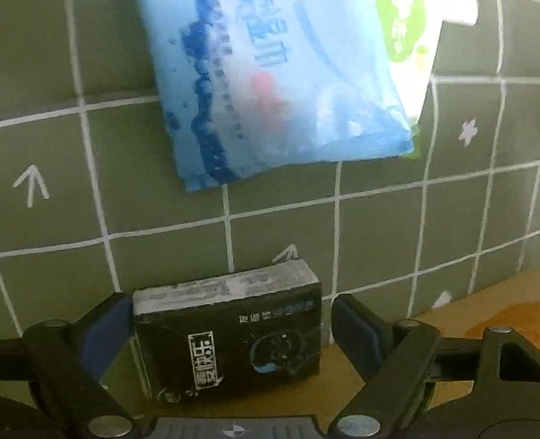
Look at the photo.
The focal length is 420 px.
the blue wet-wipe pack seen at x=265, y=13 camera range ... 110 mm
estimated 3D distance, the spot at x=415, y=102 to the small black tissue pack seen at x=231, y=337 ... 111 mm
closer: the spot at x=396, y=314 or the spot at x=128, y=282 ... the spot at x=128, y=282
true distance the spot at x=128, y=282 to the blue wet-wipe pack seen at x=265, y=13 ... 109 mm
